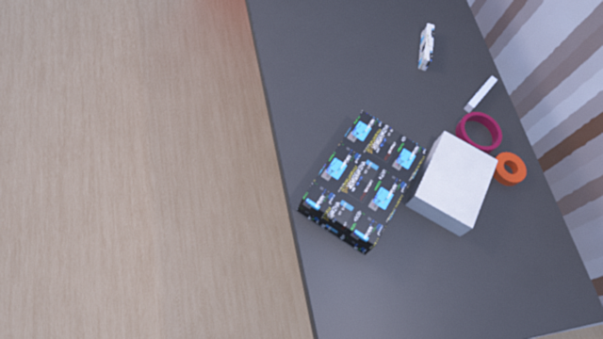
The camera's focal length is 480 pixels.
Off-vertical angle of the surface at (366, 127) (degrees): 90
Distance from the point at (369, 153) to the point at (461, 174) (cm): 18
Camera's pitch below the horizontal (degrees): 62
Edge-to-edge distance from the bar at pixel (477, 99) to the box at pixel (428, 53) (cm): 12
